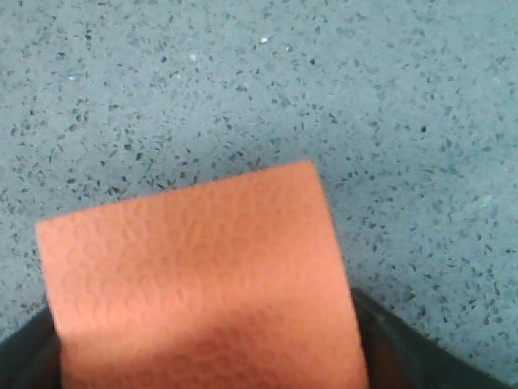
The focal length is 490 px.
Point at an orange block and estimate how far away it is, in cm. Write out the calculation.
Pixel: (202, 301)
Endpoints: (61, 357), (354, 311)
Apparent size = sqrt((354 - 61)^2 + (357 - 311)^2) = 297 px
Actual size ≈ 5.6 cm
Depth = focal length * actual size / apparent size = 490 * 5.6 / 297 = 9.2 cm
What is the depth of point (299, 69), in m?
0.181
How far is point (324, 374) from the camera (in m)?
0.093
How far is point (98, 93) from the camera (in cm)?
17.8
